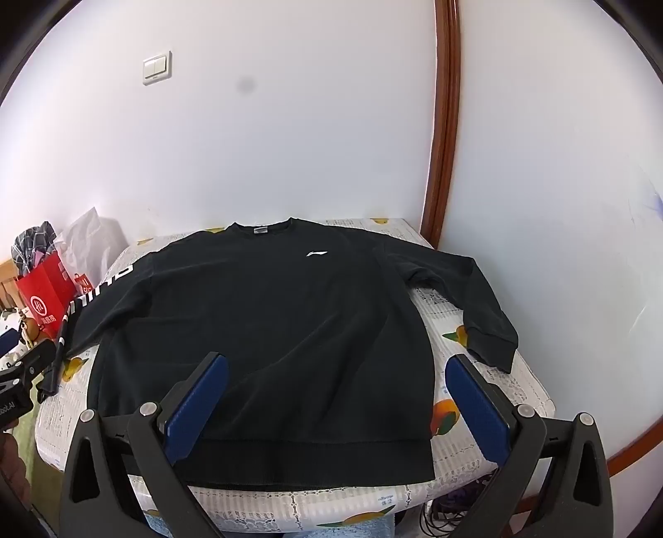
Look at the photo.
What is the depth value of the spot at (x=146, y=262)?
47.2 cm

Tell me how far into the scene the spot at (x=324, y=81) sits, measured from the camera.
50.4 cm

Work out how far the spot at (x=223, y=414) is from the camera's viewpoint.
24.1 cm

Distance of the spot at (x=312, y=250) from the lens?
55.2 cm

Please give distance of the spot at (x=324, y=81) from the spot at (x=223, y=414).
71.2 cm

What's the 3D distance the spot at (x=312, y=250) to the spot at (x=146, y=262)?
39.4 cm

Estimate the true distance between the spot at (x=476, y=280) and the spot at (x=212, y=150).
71.2 cm

